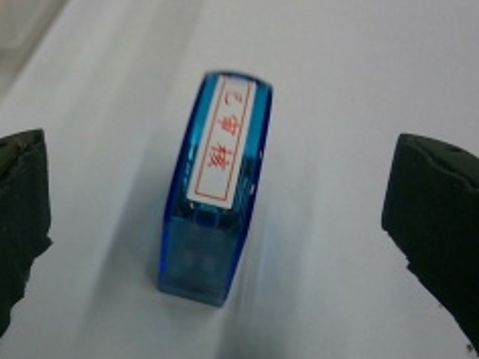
[request] I need the width of the blue translucent stamp. [centimetres] Use a full sentence.
[reply] The blue translucent stamp is roughly 1.9 cm across.
[request] If I'm looking through this camera, how far away is the blue translucent stamp? [centimetres] Use a full sentence.
[reply] The blue translucent stamp sits 9.9 cm from the camera.
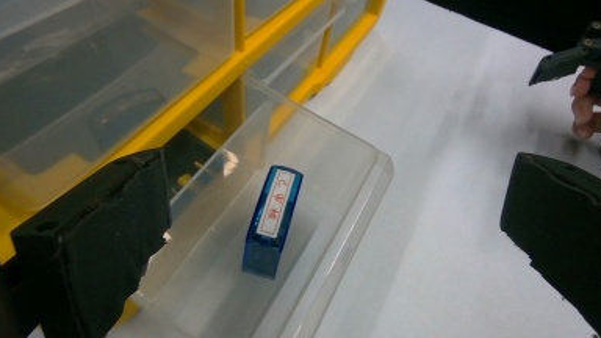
[request] If I'm looking through this camera, how far away is the blue translucent stamp? [centimetres] Use a full sentence.
[reply] The blue translucent stamp sits 17.2 cm from the camera.
